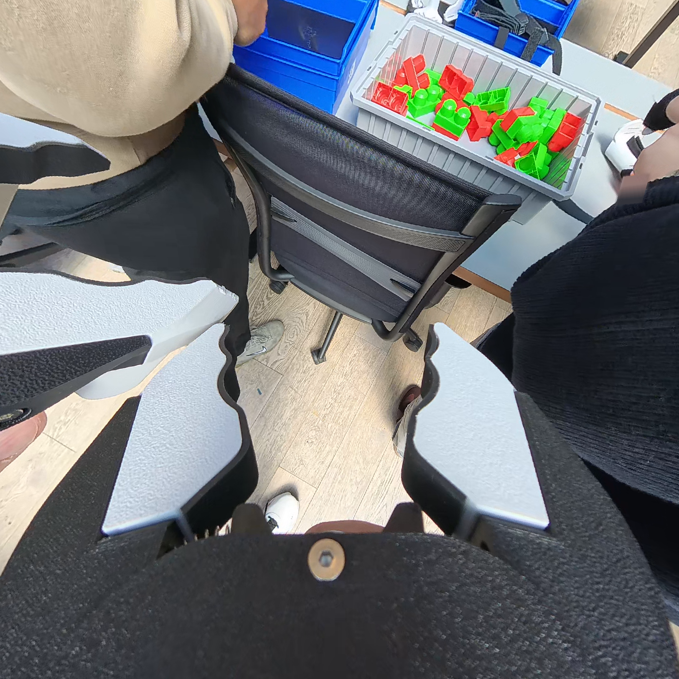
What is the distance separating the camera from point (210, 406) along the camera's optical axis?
83 millimetres

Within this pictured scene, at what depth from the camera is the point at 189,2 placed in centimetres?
24.6

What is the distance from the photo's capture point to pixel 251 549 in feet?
0.17

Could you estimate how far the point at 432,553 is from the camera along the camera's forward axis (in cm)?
5.0

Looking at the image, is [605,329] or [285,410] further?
[285,410]

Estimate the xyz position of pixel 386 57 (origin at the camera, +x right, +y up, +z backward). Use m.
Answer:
(0.087, 0.531, -0.586)

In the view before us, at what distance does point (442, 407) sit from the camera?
3.27 inches

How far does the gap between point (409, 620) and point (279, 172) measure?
1.488ft

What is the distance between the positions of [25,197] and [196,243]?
0.705 feet

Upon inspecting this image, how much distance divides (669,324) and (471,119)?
2.313ft

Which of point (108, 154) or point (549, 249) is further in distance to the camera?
point (549, 249)

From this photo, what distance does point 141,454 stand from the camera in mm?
70

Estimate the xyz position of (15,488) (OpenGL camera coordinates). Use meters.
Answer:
(-1.100, -0.504, -1.034)

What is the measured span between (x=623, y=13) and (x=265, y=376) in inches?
132.50

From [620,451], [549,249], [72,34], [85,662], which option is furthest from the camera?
[549,249]

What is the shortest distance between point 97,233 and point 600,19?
130.98 inches

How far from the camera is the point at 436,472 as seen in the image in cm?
6.7

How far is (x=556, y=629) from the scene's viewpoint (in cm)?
4.3

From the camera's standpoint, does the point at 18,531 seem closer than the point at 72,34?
No

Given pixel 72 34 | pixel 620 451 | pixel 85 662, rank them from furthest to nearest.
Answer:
pixel 72 34, pixel 620 451, pixel 85 662

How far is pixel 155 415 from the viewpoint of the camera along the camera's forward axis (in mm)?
80

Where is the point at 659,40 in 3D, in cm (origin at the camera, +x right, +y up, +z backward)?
(209.5, 195.7, -205.8)

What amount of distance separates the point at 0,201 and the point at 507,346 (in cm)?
40.7
